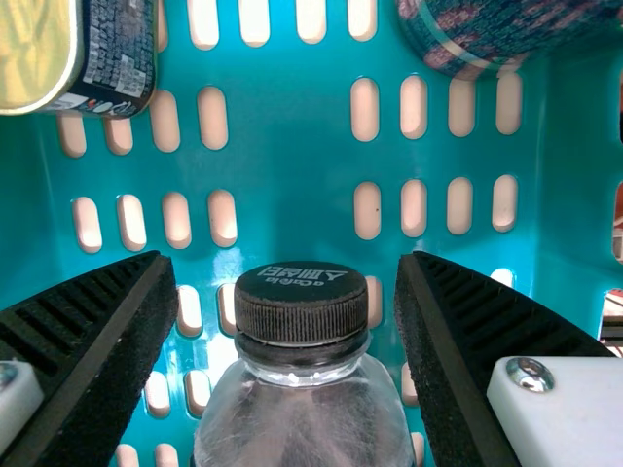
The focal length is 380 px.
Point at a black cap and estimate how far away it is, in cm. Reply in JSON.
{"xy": [302, 310], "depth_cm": 9.5}
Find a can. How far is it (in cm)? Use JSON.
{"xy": [81, 55], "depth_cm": 9.0}
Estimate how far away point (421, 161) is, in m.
0.142
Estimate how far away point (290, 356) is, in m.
0.097
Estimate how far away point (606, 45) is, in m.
0.113
